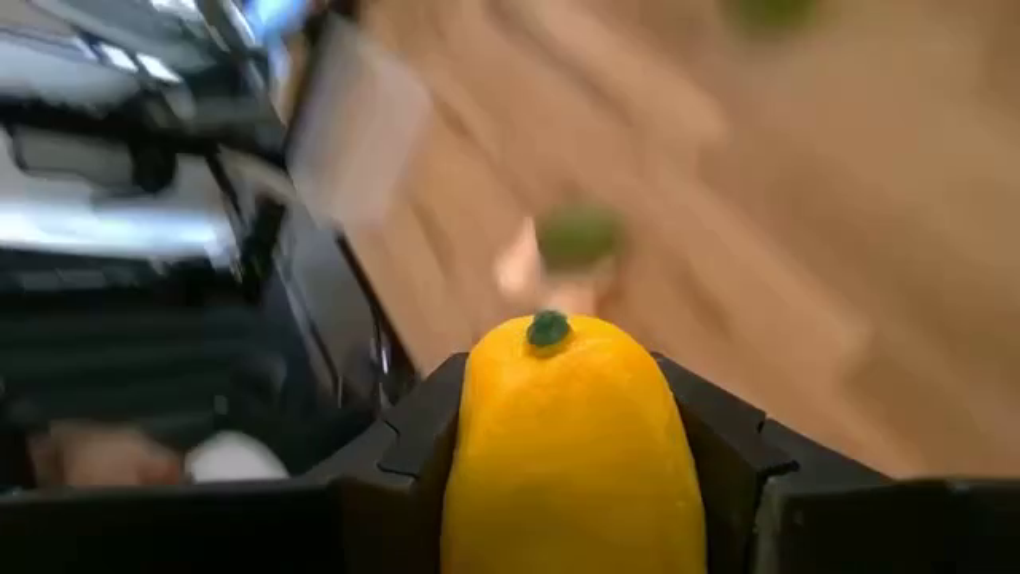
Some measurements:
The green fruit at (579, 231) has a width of 0.06 meters.
